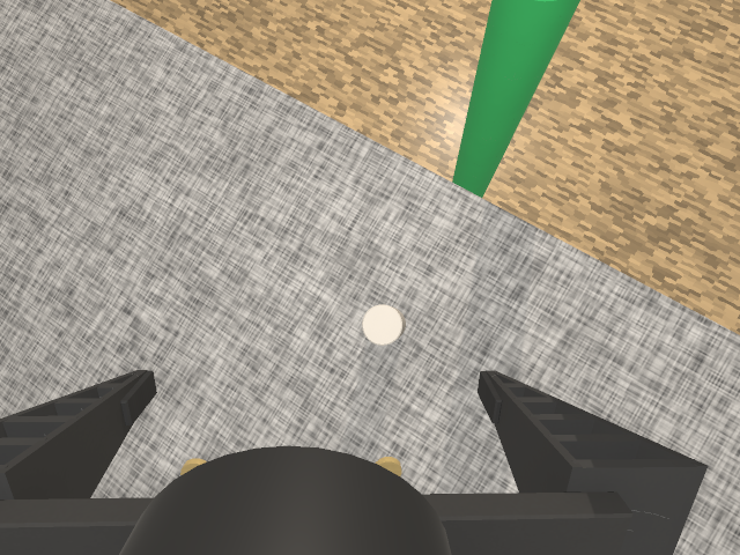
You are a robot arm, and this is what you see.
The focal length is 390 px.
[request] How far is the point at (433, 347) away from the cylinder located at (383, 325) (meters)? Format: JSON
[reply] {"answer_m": 0.082}
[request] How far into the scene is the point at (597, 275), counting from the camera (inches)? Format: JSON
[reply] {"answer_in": 14.3}
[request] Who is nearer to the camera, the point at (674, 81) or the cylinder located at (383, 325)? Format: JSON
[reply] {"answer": "cylinder located at (383, 325)"}
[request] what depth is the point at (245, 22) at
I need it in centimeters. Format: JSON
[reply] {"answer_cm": 134.0}
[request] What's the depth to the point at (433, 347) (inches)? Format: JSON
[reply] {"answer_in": 14.8}
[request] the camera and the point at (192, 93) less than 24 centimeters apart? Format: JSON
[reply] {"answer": false}
